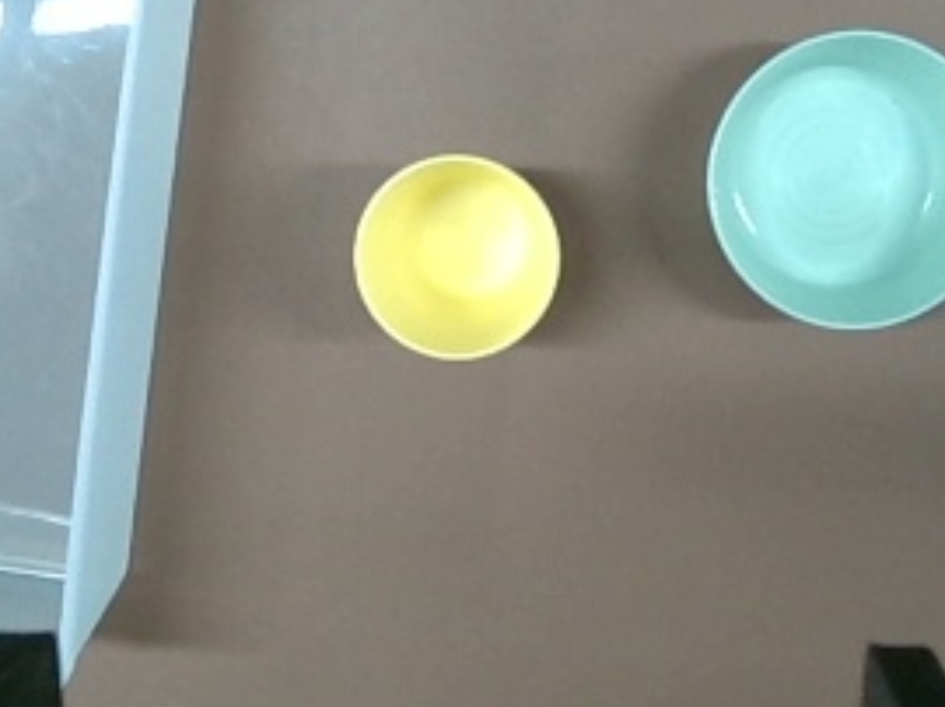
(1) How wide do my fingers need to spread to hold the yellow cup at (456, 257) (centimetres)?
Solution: 8.5 centimetres
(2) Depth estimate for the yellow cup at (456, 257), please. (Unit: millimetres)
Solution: 588 millimetres
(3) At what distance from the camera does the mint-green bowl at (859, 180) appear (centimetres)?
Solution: 58.9 centimetres
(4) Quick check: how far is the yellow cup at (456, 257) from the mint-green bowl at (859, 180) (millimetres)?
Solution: 177 millimetres
